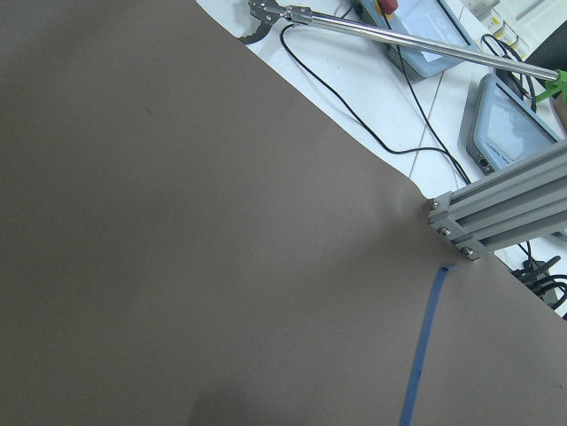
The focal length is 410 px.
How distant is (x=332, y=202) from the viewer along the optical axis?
1.119 ft

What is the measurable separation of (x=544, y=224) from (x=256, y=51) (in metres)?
0.368

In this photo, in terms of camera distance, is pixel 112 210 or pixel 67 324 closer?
pixel 67 324

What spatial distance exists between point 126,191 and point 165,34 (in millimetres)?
137

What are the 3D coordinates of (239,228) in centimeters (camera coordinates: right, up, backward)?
(-3.1, -0.9, -28.9)

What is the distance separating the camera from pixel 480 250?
1.256 ft

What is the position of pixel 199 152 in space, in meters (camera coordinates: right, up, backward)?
(-0.060, 0.045, -0.295)

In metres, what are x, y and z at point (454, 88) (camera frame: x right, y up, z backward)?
(0.299, 0.223, -0.724)

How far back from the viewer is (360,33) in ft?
1.899

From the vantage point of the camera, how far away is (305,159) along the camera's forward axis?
343 millimetres

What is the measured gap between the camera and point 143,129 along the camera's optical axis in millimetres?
279

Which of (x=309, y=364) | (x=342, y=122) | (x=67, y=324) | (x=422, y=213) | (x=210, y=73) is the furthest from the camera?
(x=342, y=122)

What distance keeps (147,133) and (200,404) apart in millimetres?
175

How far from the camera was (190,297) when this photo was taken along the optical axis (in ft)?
0.835

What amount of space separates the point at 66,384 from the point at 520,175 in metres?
0.333

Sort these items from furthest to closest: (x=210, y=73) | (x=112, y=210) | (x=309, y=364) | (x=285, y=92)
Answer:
(x=285, y=92) > (x=210, y=73) > (x=309, y=364) > (x=112, y=210)

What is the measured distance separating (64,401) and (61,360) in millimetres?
20

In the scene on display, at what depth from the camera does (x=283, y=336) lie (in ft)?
0.908

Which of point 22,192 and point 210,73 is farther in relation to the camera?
point 210,73

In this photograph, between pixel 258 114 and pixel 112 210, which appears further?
pixel 258 114

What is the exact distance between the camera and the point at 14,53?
0.253 meters

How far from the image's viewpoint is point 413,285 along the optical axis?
0.355 meters

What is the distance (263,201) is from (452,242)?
198mm
